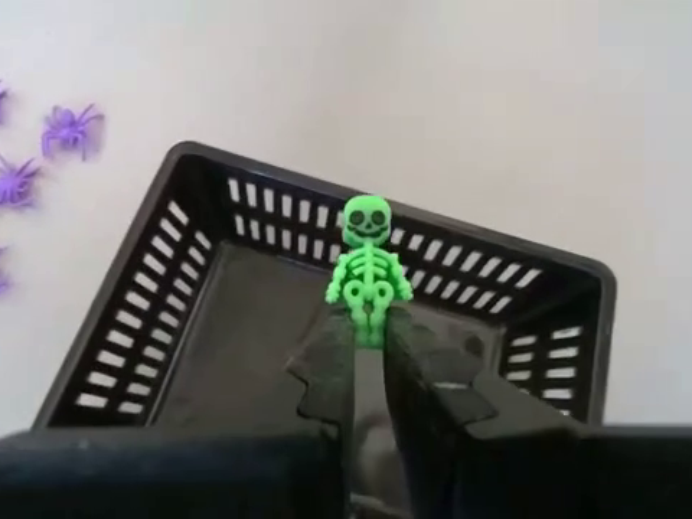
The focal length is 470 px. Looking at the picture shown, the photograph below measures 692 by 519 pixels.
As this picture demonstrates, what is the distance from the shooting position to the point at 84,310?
18.9 cm

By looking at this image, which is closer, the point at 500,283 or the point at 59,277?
the point at 500,283

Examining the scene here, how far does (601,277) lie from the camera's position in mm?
152

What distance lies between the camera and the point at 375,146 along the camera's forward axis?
22.5 cm

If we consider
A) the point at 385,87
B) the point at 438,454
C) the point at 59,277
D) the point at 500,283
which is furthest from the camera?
the point at 385,87

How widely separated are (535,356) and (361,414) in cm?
6.8

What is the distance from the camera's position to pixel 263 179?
0.160 meters

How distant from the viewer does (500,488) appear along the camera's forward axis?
2.09 inches

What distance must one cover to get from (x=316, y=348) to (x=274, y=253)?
0.401 ft

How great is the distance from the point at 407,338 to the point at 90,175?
18.6 centimetres

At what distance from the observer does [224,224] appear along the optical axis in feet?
0.627

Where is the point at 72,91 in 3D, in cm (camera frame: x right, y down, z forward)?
(-13.7, -8.4, 22.4)

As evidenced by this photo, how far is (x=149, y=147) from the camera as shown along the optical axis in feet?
0.712

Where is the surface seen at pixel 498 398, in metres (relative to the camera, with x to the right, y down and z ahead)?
(0.021, 0.019, 0.066)

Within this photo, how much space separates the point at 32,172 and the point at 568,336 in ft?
0.771

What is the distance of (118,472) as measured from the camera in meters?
0.033

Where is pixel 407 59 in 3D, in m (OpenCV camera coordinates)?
(0.032, -0.104, 0.244)

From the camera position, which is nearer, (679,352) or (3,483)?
(3,483)

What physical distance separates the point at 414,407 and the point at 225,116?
7.36 inches

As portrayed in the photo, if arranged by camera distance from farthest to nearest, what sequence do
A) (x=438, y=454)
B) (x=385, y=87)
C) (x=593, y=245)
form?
(x=385, y=87), (x=593, y=245), (x=438, y=454)

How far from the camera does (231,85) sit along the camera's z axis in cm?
23.2

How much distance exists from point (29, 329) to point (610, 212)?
26.0 cm

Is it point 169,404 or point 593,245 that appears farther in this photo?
point 593,245
